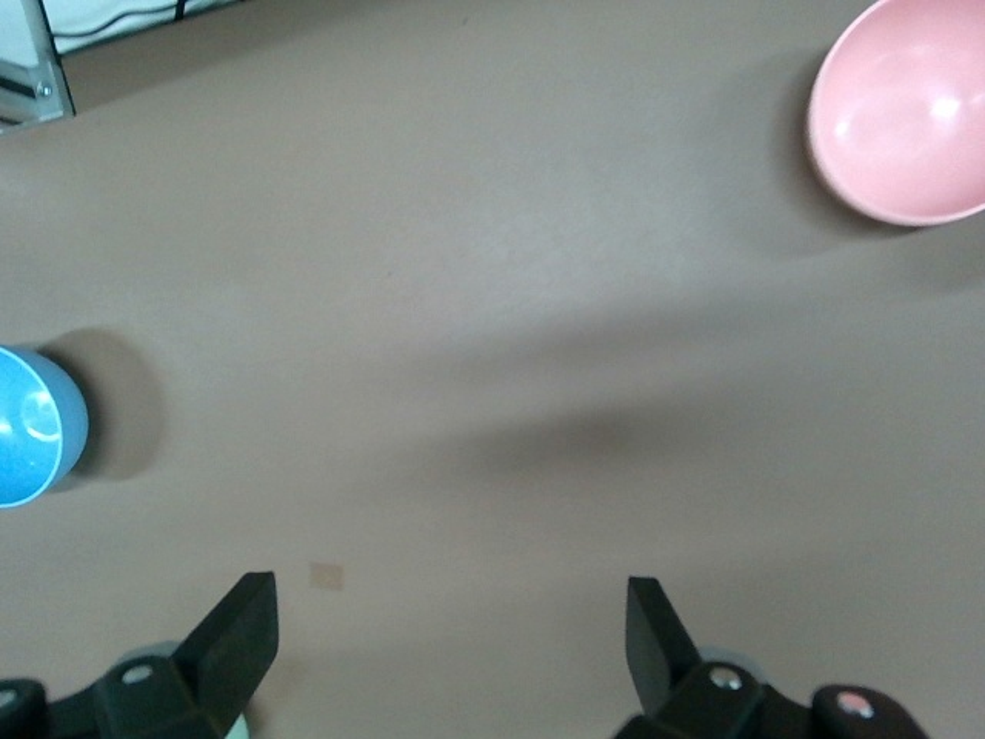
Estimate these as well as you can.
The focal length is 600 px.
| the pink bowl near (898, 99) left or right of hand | right |
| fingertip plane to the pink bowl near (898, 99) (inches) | 9.4 |
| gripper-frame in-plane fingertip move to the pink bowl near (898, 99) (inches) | 10.7 to the right and 8.2 up |
